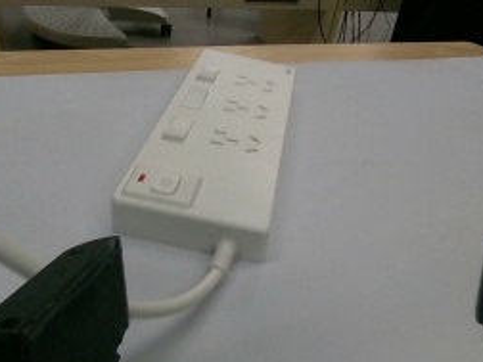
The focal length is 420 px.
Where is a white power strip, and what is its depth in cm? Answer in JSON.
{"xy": [211, 148], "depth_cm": 26.3}
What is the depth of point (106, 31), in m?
1.660
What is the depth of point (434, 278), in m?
0.250
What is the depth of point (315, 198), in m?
0.287
